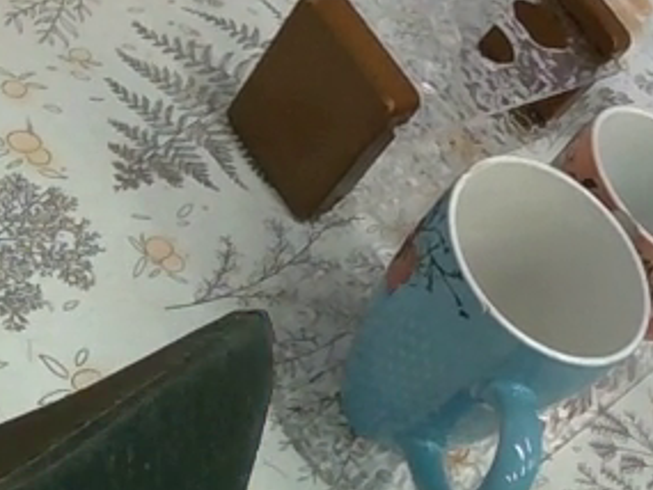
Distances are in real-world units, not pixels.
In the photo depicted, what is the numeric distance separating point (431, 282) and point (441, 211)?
0.023 m

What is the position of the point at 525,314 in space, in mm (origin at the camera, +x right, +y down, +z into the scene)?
(75, 26, 365)

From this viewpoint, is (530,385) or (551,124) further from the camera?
(551,124)

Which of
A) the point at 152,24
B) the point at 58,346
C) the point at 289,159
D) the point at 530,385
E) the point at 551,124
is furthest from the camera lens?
the point at 551,124

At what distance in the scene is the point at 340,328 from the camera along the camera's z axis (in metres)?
0.407

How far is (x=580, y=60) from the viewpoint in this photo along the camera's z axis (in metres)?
0.478

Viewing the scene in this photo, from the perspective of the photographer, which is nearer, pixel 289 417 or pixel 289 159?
pixel 289 417

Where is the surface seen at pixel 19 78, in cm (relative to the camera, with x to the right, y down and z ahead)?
(-11.1, -6.3, 40.4)

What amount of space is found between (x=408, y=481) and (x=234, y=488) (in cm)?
24.9

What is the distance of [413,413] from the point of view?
341 mm

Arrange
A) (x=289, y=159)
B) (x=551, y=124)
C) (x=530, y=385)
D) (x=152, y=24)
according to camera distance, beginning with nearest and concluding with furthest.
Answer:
(x=530, y=385) < (x=289, y=159) < (x=152, y=24) < (x=551, y=124)

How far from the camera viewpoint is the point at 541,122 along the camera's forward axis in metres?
0.536

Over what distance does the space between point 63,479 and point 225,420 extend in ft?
0.137

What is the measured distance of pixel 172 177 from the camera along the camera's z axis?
0.411 meters

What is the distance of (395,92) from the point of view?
37.4cm

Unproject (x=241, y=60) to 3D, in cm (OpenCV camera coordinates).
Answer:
(-3.6, -8.4, 46.6)

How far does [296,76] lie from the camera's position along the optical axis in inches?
15.77

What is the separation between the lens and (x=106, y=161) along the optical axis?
1.319 feet

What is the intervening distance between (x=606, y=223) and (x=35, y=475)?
281 millimetres

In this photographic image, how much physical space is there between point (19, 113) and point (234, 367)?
0.918 feet

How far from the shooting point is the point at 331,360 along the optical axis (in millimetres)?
396

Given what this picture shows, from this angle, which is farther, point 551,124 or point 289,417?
point 551,124

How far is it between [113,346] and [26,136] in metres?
0.088
